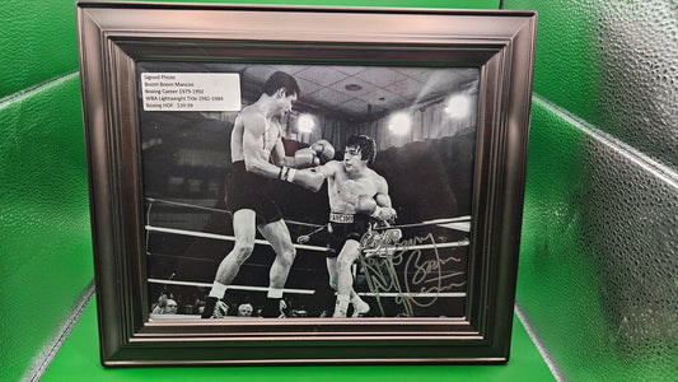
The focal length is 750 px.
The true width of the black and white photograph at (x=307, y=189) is twenty-four centimetres.
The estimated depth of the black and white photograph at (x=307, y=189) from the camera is fifty-six centimetres.
